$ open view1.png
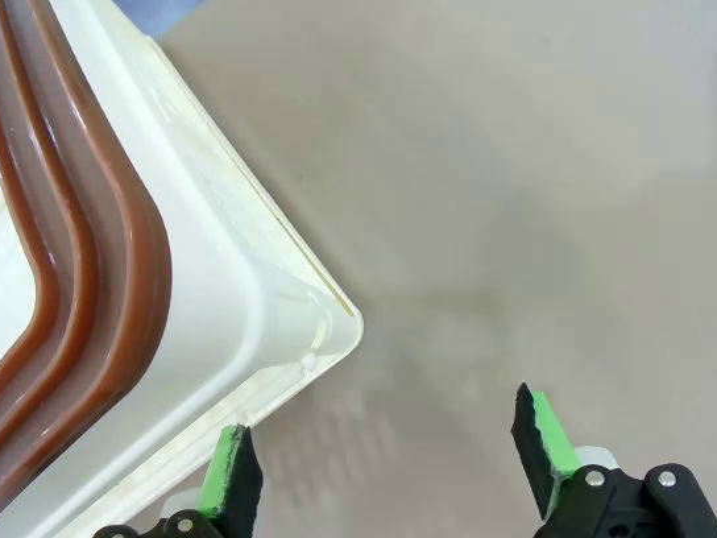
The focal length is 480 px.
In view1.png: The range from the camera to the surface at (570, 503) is 8.2 centimetres.
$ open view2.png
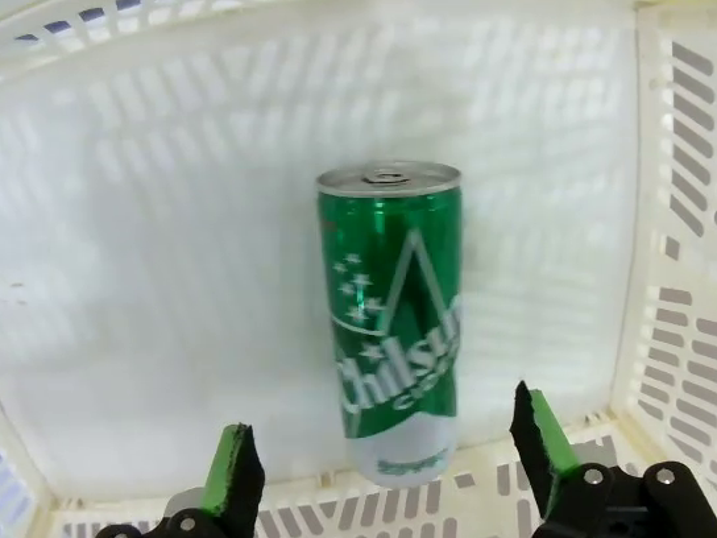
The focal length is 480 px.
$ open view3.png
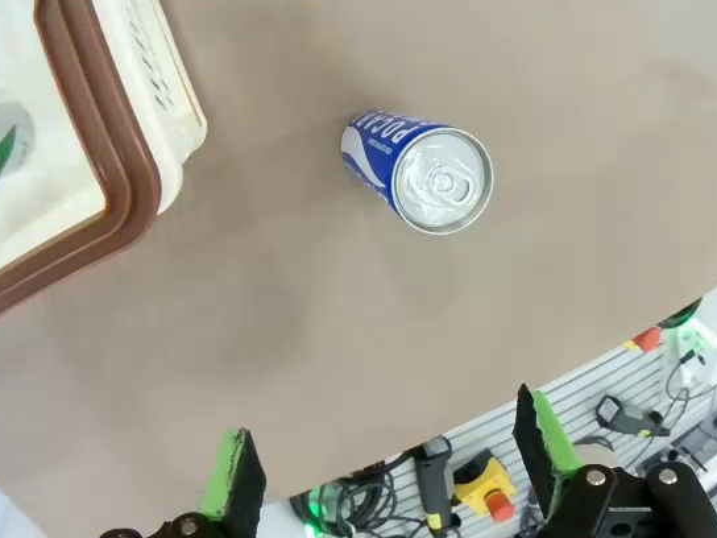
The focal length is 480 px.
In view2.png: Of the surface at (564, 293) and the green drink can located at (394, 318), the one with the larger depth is the surface at (564, 293).
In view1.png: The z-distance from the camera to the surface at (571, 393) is 23.0 centimetres.
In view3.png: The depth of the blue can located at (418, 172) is 21.9 centimetres.
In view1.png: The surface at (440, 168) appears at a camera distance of 25.6 centimetres.
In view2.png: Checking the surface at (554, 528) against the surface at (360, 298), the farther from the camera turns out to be the surface at (360, 298).
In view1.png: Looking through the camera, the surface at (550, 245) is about 24.2 centimetres away.
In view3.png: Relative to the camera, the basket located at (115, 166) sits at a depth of 12.0 centimetres.
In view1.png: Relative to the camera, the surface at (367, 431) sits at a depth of 24.2 centimetres.
